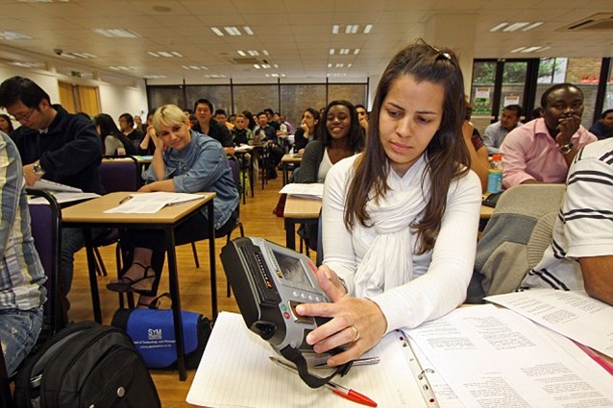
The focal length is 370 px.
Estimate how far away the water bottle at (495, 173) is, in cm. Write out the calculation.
Endpoints: (496, 153), (494, 193)
Actual span ≈ 23.1 cm
Span in the image = √((496 − 494)² + (193 − 153)²) = 40 px
Depth = focal length × actual span ÷ span in the image = 370 × 23.1 ÷ 40 = 213.7 cm
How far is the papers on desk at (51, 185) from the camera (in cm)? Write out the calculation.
Endpoints: (28, 186), (82, 192)
Actual span ≈ 29.3 cm
Span in the image = √((82 − 28)² + (192 − 186)²) = 54 px
Depth = focal length × actual span ÷ span in the image = 370 × 29.3 ÷ 54 = 200.8 cm
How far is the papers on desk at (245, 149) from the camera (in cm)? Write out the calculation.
Endpoints: (235, 147), (253, 149)
Actual span ≈ 27.1 cm
Span in the image = √((253 − 235)² + (149 − 147)²) = 18 px
Depth = focal length × actual span ÷ span in the image = 370 × 27.1 ÷ 18 = 557.1 cm
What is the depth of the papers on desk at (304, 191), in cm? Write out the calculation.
Endpoints: (280, 190), (323, 192)
Actual span ≈ 24.3 cm
Span in the image = √((323 − 280)² + (192 − 190)²) = 43 px
Depth = focal length × actual span ÷ span in the image = 370 × 24.3 ÷ 43 = 209.1 cm
